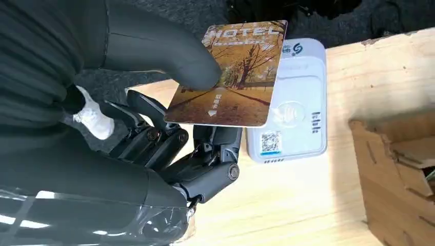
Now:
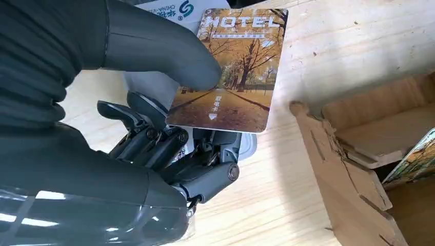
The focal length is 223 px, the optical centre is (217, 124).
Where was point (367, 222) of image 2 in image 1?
[409, 208]
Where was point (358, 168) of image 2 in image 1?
[409, 167]
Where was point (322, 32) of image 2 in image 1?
[379, 71]
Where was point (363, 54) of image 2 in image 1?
[407, 90]
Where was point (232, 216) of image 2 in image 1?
[292, 202]
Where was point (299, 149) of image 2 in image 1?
[351, 155]
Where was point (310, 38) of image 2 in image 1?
[370, 75]
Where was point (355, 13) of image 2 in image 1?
[404, 61]
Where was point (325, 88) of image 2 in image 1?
[376, 112]
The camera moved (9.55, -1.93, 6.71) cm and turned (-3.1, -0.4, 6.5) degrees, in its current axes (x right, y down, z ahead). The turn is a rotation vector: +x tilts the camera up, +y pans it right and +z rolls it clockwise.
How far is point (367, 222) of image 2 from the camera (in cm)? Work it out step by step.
Match in image 1: (409, 208)
Lens distortion: small
With the camera's turn undone = (409, 208) rotated by (3.1, 0.4, -6.5) degrees = (416, 173)
Parallax in x = 416 - 367 = 49 px
Pixels from centre = 416 - 217 = 199 px
Depth = (focal length * move right - pixels from centre * move ahead) / parallax = (223 * 9.55 - 199 * 6.71) / 49 = (2129.65 - 1335.29) / 49 = 794.36 / 49 = 16.2 cm
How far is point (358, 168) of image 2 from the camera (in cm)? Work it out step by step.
Match in image 1: (409, 167)
Lens distortion: small
With the camera's turn undone = (409, 167) rotated by (3.1, 0.4, -6.5) degrees = (413, 133)
Parallax in x = 413 - 358 = 55 px
Pixels from centre = 413 - 217 = 196 px
Depth = (focal length * move right - pixels from centre * move ahead) / parallax = (223 * 9.55 - 196 * 6.71) / 55 = (2129.65 - 1315.16) / 55 = 814.49 / 55 = 14.8 cm
